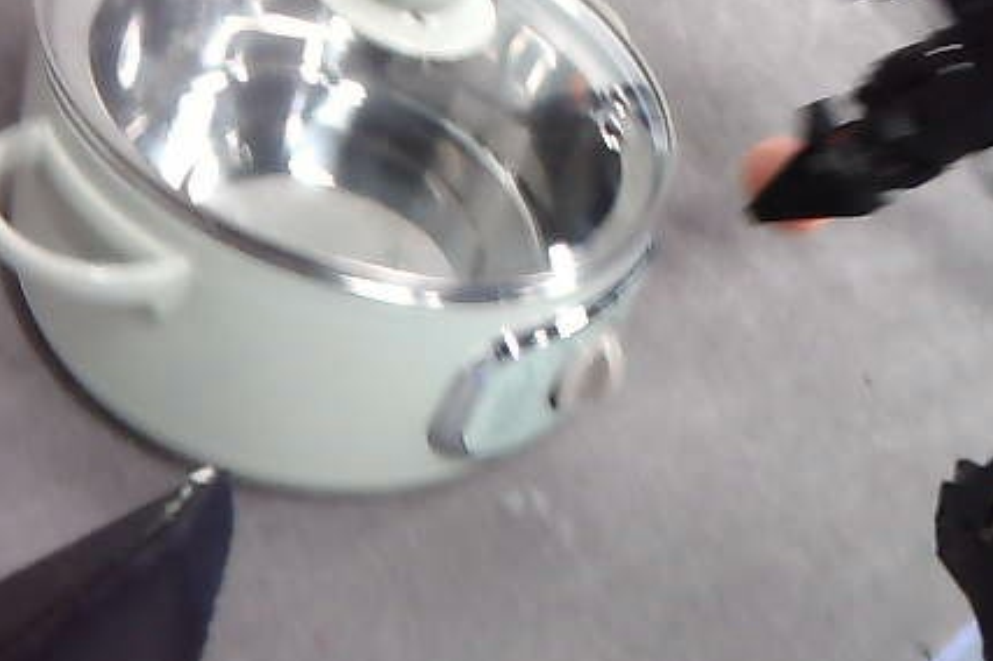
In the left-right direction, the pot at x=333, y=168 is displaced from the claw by 0.127 metres left.
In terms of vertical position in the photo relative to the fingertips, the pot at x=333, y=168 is further up.
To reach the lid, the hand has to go left.
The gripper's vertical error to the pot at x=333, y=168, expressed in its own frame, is 0.056 metres down.
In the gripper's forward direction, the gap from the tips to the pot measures 0.394 metres.
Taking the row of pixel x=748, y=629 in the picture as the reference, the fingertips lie above it.
